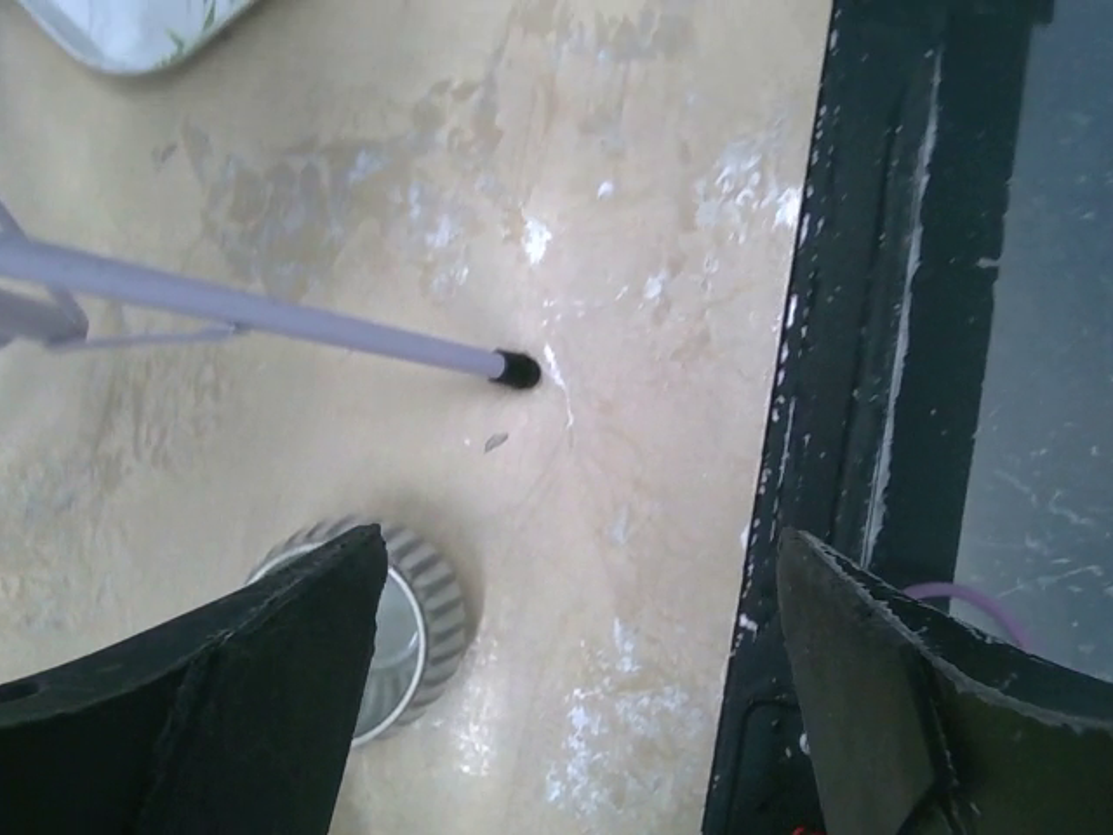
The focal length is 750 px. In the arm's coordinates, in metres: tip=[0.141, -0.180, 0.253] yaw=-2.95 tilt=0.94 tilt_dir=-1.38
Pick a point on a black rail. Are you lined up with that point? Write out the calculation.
Black rail: at (865, 348)
Spot straight below the gripper: (598, 517)
Gap right in the picture ≈ 0.143 m
Gap up in the picture ≈ 0.090 m
Picture right, in the arm's axes = (cos(yaw), sin(yaw)) = (cos(-2.95), sin(-2.95)) = (-0.982, -0.190)
Picture up, in the arm's axes = (-sin(yaw), cos(yaw)) = (0.190, -0.982)
Move = gap right * picture right + gap up * picture up = 0.143 * (-0.982, -0.190) + 0.090 * (0.190, -0.982) = (-0.123, -0.116) m
Target = tip + move = (0.141, -0.180) + (-0.123, -0.116) = (0.018, -0.296) m
Length of the move = sqrt((-0.123)^2 + (-0.116)^2) = 0.169 m
Lined up (within 0.02 m)? 0.169 >= 0.02, so no
